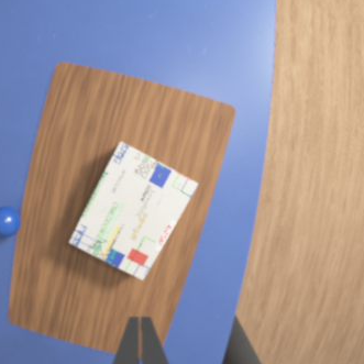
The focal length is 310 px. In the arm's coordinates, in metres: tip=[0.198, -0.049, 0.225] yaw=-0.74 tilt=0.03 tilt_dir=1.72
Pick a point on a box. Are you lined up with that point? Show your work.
Box: pixel (132, 211)
Where the gripper would land: (143, 218)
Offset right in the picture ≈ -0.013 m
Offset up in the picture ≈ 0.008 m
Picture right, in the arm's axes = (cos(yaw), sin(yaw)) = (cos(-0.74), sin(-0.74)) = (0.738, -0.674)
Picture up, in the arm's axes = (-sin(yaw), cos(yaw)) = (0.674, 0.738)
Move = offset right · picture right + offset up · picture up = -0.013 · (0.738, -0.674) + 0.008 · (0.674, 0.738) = (-0.004, 0.015) m
Target = tip + move = (0.198, -0.049) + (-0.004, 0.015) = (0.194, -0.034) m
Distance to move = √((-0.004)² + 0.015²) = 0.016 m
Lined up (within 0.02 m)? 0.016 < 0.02, so yes
